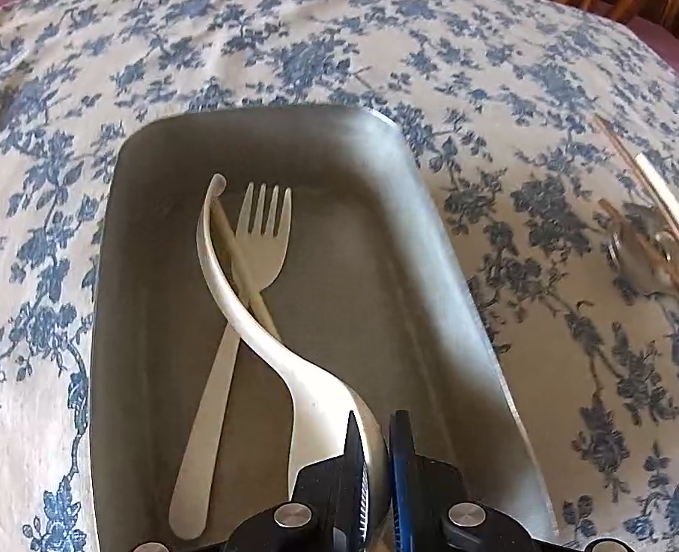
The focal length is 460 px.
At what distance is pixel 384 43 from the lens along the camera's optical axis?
365 millimetres

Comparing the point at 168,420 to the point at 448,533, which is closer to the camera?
the point at 448,533

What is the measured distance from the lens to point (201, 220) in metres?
0.200

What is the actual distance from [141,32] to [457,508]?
434 millimetres

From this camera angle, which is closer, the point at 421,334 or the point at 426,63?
the point at 421,334

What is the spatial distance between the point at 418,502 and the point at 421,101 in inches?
11.41

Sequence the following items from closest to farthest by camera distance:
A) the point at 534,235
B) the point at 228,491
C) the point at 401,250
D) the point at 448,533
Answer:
1. the point at 448,533
2. the point at 228,491
3. the point at 401,250
4. the point at 534,235

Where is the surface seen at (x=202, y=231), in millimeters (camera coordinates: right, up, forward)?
(-60, 20, 195)

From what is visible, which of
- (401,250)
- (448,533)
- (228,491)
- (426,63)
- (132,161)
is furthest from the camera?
(426,63)

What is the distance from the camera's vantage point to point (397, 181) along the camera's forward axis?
0.660 feet

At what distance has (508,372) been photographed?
0.192 m

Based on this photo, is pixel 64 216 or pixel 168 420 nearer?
pixel 168 420

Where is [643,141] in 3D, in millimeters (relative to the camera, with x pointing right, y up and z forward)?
(273, 130, 341)

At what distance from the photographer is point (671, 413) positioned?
0.185 metres

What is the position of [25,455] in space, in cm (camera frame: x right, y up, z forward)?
(-13.2, -6.9, 14.7)

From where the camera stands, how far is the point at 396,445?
0.100m

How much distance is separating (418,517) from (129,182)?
0.552 ft

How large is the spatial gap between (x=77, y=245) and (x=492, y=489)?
8.57 inches

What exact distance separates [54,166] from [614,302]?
1.115 ft

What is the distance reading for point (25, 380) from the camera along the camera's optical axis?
0.165m

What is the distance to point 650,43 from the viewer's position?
2.777ft

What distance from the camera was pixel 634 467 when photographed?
16.7cm

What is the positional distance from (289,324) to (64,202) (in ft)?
0.502
